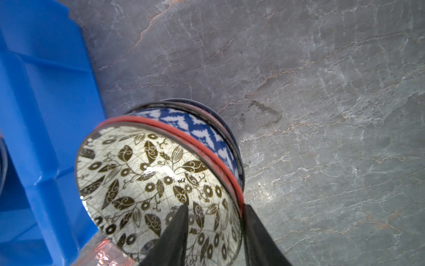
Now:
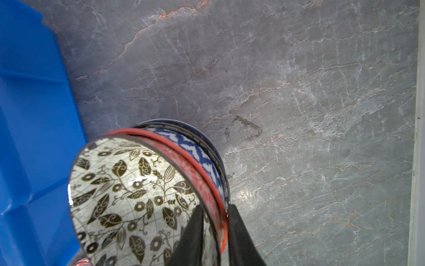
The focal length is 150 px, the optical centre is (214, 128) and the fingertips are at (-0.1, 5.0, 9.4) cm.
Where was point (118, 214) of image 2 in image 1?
[130, 197]
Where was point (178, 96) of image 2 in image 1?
[191, 82]
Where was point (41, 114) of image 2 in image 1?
[68, 99]
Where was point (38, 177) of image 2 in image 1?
[66, 156]
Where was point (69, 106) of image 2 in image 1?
[93, 95]
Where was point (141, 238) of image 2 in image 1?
[156, 215]
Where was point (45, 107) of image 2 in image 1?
[71, 94]
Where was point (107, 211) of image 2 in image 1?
[119, 195]
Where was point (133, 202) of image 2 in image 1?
[143, 184]
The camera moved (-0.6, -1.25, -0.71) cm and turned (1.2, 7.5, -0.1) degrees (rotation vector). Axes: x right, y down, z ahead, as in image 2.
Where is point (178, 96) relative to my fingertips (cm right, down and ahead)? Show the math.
In image 1: (191, 82)
Lens distortion: small
Without the rotation = (191, 82) rotated by (-1.2, -7.5, 0.1) degrees = (171, 84)
Disparity in y = 84 − 96 = -12 px
Pixels from centre = 84 − 128 = -44 px
Depth = (focal length × move down − pixels from centre × move ahead) ÷ disparity = (150 × (-1.25) − (-44) × (-0.71)) ÷ (-12) = (-187.5 − 31.24) ÷ (-12) = -218.74 ÷ (-12) = 18.2 cm
Right of the camera ≈ -4.5 cm
Down from the camera ≈ -3.6 cm
Offset = (right, down, depth) − fingertips = (-4.5, -3.6, 18.2) − (-0.1, 5.0, 9.4) = (-4.4, -8.6, 8.8) cm
Between the fingers? no
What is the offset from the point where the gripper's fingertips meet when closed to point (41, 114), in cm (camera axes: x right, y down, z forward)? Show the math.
In image 1: (68, 99)
Lens distortion: small
Without the rotation = (68, 99) rotated by (-1.2, -7.5, 0.1) degrees = (25, 98)
Disparity in x = 25 − 41 = -16 px
Pixels from centre = 25 − 214 = -189 px
Depth = (focal length × move right − pixels from centre × move ahead) ÷ disparity = (150 × (-0.6) − (-189) × (-0.71)) ÷ (-16) = (-90 − 134.19) ÷ (-16) = -224.19 ÷ (-16) = 14.0 cm
Right of the camera ≈ -16.3 cm
Down from the camera ≈ -1.2 cm
Offset = (right, down, depth) − fingertips = (-16.3, -1.2, 14.0) − (-0.1, 5.0, 9.4) = (-16.2, -6.2, 4.6) cm
Between the fingers? no
